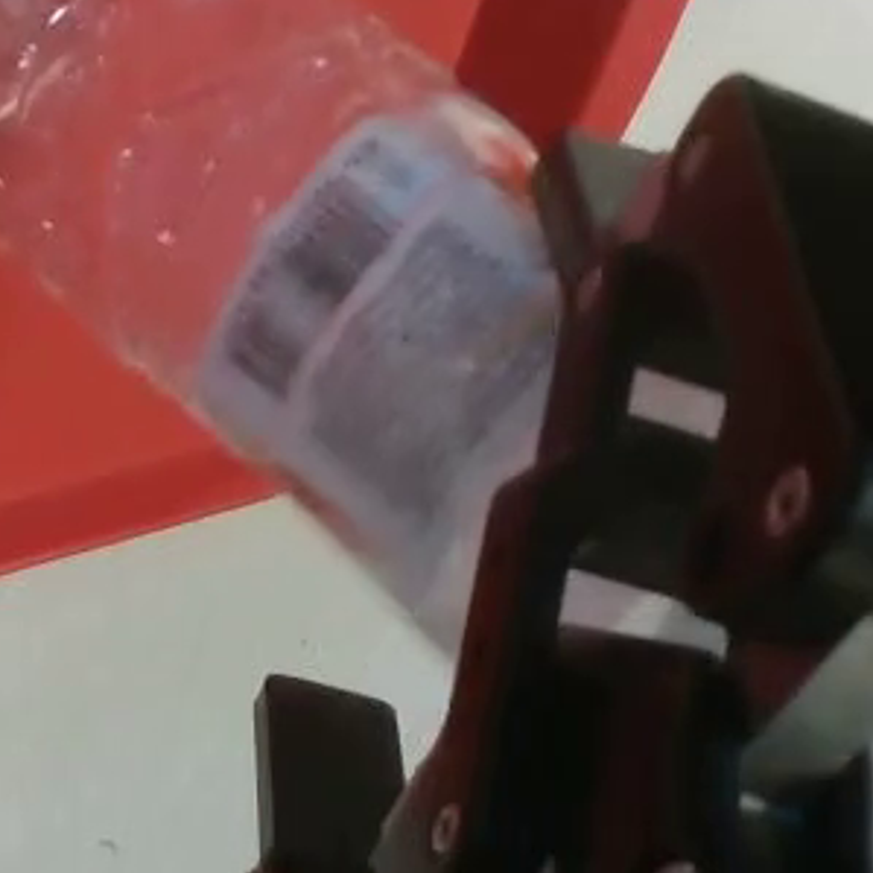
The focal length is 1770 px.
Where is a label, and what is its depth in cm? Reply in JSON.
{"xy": [381, 348], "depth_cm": 21.8}
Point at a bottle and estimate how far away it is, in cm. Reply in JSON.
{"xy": [275, 208], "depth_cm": 22.9}
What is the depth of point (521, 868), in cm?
15.6
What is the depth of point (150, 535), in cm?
45.5
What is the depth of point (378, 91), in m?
0.23
